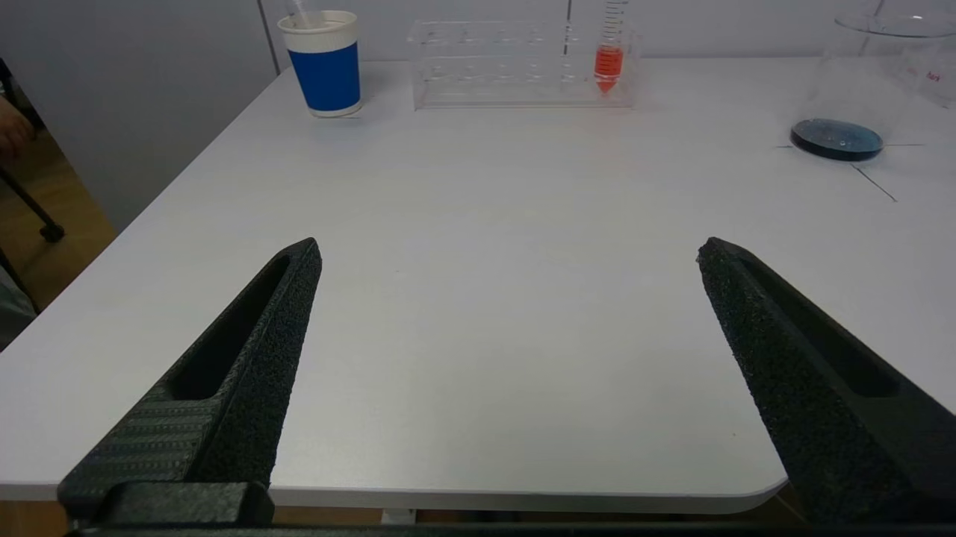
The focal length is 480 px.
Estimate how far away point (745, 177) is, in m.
0.400
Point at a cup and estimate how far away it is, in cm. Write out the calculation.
Position in the image: (320, 32)
Endpoints: (294, 65), (358, 61)
Size in pixels = sqrt((358 - 294)**2 + (65 - 61)**2) = 64 px
True size ~ 6.5 cm
Distance from the camera = focal length * true size / size in pixels = 480 * 6.5 / 64 = 48.8 cm
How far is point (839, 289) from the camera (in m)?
0.297
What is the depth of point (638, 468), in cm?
21.5
